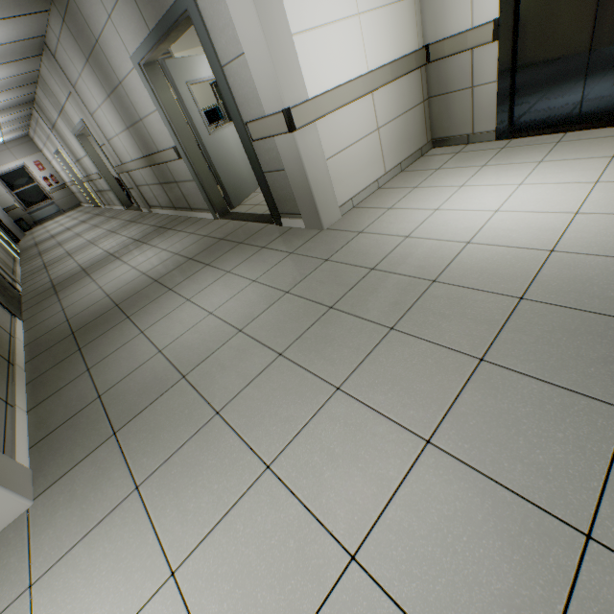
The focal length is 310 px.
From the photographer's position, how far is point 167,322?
2.79 meters

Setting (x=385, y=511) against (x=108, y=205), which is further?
(x=108, y=205)

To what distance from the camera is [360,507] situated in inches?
45.3

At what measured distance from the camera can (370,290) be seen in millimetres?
2184

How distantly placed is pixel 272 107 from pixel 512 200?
2.19 metres

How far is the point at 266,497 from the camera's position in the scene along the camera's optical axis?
129cm

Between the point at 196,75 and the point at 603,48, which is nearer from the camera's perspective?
the point at 603,48

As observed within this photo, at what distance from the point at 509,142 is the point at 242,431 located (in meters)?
4.15

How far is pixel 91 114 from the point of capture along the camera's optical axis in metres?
6.23

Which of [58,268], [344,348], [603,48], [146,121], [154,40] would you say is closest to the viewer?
[344,348]

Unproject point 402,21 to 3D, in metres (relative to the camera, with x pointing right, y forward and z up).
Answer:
(1.03, 3.32, 3.09)

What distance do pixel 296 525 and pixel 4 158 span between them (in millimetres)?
19502

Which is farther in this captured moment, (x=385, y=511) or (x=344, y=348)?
(x=344, y=348)

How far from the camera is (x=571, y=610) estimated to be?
809mm

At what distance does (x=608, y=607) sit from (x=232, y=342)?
2013 mm

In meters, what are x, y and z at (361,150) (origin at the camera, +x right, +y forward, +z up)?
(0.60, 3.39, 1.73)

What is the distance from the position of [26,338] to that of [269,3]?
4.24 metres

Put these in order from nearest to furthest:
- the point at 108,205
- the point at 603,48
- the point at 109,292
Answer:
the point at 603,48
the point at 109,292
the point at 108,205

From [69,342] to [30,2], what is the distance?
4.87 m

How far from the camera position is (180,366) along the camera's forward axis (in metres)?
2.20

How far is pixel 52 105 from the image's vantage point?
25.9 feet

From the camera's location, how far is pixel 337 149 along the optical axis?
316cm

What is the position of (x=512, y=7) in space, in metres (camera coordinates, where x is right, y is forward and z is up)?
(1.97, 2.94, 2.87)
